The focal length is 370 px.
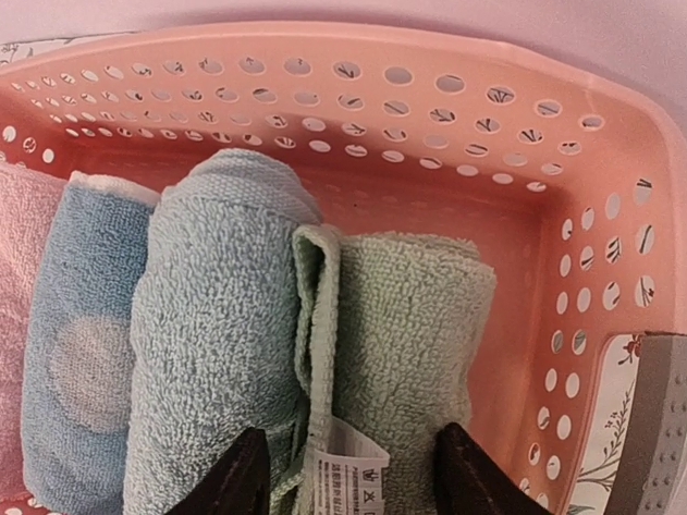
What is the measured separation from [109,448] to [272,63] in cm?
14.2

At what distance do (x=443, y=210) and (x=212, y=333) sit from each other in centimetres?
10.7

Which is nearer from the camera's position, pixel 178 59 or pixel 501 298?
pixel 178 59

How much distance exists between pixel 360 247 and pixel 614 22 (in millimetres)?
136

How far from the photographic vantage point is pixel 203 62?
4.02 inches

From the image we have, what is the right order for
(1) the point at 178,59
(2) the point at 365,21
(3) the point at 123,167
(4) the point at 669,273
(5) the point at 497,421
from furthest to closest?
(3) the point at 123,167, (2) the point at 365,21, (5) the point at 497,421, (1) the point at 178,59, (4) the point at 669,273

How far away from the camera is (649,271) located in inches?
3.01

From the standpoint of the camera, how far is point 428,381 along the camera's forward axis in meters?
0.08

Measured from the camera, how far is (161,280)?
0.10m

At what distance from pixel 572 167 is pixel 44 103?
0.24 m

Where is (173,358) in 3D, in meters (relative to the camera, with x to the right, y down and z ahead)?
(-0.045, 0.027, 0.089)

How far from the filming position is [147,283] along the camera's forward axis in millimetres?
98

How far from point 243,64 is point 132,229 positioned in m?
0.07

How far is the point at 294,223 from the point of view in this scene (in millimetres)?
98

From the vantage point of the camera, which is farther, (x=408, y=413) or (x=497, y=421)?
(x=497, y=421)

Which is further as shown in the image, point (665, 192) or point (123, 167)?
point (123, 167)

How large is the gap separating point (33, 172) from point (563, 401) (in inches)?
8.85

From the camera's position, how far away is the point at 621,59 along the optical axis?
4.41 inches

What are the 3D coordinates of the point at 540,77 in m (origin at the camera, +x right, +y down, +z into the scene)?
(0.051, -0.047, 0.080)

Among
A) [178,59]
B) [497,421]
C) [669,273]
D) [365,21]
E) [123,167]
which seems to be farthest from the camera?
[123,167]

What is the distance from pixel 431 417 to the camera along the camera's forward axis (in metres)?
0.08

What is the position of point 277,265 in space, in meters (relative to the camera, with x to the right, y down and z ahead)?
(-0.017, 0.002, 0.094)

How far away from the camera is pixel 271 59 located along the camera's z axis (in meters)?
0.10
